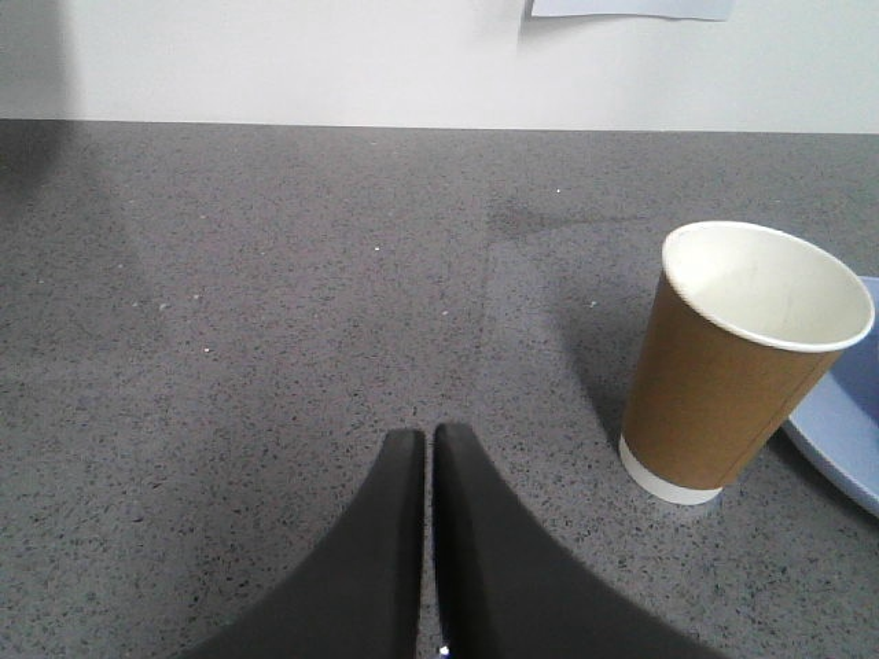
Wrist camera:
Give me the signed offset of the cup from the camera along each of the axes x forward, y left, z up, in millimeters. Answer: (350, -170, -7)
